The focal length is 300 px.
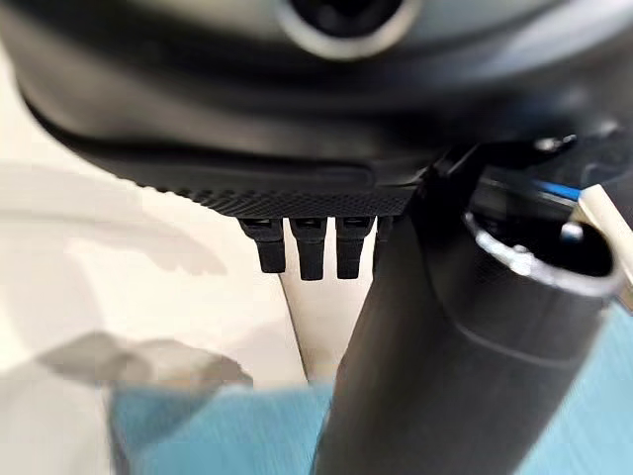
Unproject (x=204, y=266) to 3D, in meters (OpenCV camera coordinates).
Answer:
(-0.137, 0.019, 0.322)

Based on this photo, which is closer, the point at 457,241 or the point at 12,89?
the point at 457,241

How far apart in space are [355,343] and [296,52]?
0.229 feet

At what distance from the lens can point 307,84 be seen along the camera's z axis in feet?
0.142

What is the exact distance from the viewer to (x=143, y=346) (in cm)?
23.2

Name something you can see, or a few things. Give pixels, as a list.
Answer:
- blue cushion (217,435)

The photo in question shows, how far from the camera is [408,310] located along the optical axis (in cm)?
6.1

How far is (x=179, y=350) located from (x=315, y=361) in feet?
0.672

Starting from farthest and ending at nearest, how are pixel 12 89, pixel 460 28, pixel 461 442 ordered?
pixel 12 89, pixel 461 442, pixel 460 28

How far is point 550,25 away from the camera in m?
0.036

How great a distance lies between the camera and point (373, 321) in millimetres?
73

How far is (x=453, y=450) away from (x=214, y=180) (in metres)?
0.075

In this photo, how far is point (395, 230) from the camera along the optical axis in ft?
0.224

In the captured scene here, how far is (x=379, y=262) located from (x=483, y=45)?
0.158ft

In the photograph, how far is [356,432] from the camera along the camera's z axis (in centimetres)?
7.7

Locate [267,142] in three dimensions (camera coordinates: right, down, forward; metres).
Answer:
(-0.011, -0.019, 0.054)

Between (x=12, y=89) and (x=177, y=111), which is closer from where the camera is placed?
(x=177, y=111)

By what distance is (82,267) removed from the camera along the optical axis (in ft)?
0.708
